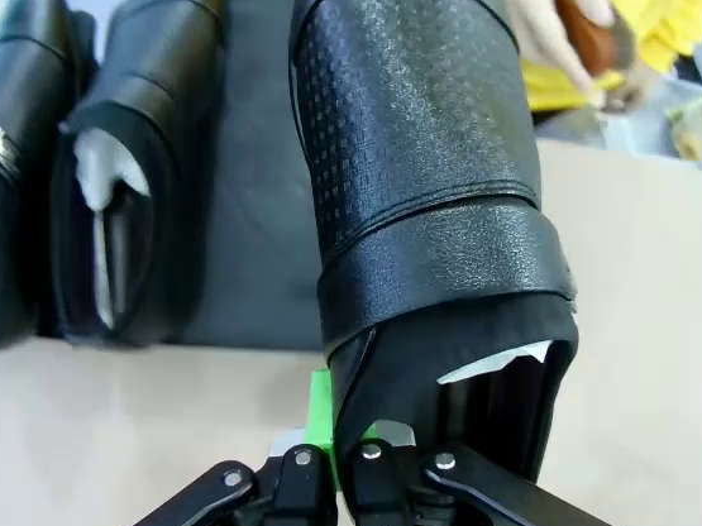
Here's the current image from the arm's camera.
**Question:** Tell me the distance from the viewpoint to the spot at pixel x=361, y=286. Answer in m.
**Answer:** 0.106

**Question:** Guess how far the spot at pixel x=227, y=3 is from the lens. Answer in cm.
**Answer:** 27.1

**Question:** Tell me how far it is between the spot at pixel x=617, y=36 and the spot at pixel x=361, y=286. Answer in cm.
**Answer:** 29.5

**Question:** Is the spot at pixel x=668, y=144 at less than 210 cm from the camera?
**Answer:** Yes

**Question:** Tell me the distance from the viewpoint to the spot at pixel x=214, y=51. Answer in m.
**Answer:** 0.258

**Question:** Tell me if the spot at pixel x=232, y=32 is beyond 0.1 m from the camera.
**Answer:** Yes

